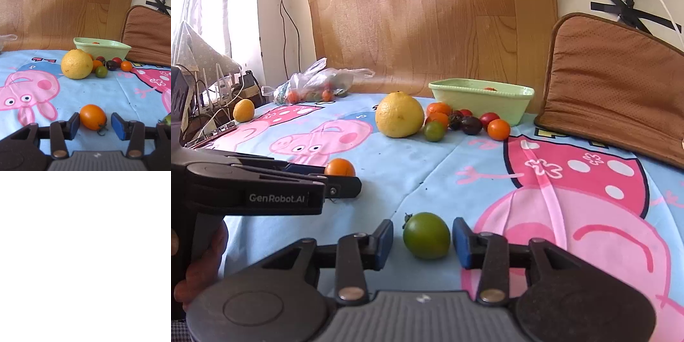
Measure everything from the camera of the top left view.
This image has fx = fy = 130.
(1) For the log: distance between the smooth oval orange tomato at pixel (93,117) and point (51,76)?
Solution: The Euclidean distance from the smooth oval orange tomato at pixel (93,117) to point (51,76) measures 15.6 cm.
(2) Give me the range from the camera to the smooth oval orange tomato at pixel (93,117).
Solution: The smooth oval orange tomato at pixel (93,117) appears at a camera distance of 14.1 cm.
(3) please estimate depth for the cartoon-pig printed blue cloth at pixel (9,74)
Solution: Relative to the camera, the cartoon-pig printed blue cloth at pixel (9,74) sits at a depth of 25.8 cm.
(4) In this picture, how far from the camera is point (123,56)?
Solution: The image puts point (123,56) at a depth of 35.7 cm.
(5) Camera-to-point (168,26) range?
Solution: Relative to the camera, point (168,26) sits at a depth of 44.0 cm.
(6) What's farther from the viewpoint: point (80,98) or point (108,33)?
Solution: Out of point (80,98) and point (108,33), the one further from the camera is point (108,33).
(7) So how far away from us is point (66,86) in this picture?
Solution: Judging by eye, point (66,86) is 23.1 cm from the camera.
